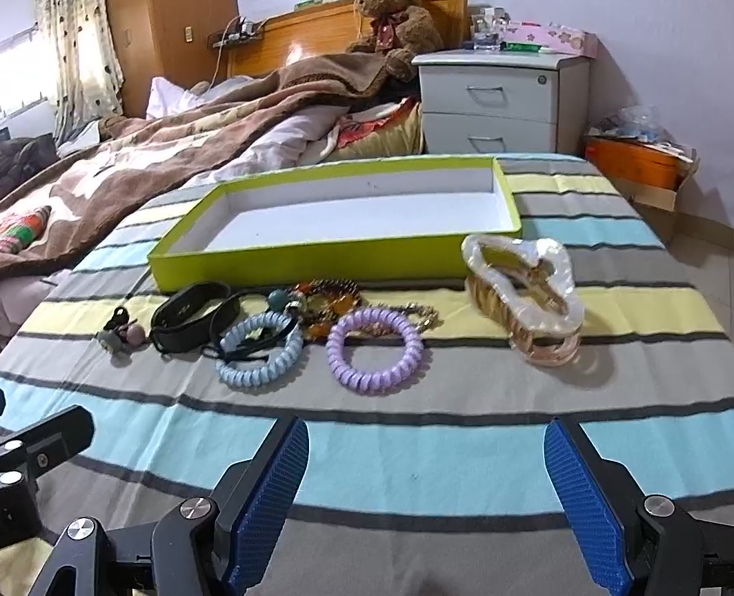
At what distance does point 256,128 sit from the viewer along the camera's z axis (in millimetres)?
935

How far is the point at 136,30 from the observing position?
1.786 meters

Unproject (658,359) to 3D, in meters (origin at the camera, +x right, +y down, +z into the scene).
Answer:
(0.153, 0.032, 0.184)

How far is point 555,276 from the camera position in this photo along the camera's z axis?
206 millimetres

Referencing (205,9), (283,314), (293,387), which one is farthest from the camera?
(205,9)

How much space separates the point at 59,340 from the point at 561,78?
1.092 metres

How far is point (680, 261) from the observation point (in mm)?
1051

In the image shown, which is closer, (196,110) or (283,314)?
(283,314)

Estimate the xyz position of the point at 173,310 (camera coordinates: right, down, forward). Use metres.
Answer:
(-0.136, 0.008, 0.276)

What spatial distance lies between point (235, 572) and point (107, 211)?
803mm

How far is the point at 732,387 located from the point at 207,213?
1.431 ft

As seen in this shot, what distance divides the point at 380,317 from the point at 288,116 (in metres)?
0.847

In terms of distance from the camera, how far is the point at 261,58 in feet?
6.305

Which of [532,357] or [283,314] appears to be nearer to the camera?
[532,357]

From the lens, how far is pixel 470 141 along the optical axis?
107.3cm

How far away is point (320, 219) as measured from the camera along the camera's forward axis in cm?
37.2

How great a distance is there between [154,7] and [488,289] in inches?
94.21

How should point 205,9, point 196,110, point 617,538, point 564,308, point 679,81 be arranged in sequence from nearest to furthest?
point 617,538, point 564,308, point 679,81, point 196,110, point 205,9

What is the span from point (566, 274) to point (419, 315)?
8.7 cm

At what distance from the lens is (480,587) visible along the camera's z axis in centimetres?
12.0

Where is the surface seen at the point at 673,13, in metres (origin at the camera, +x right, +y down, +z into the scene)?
(0.901, -0.912, 0.830)

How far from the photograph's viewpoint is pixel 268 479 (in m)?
0.089
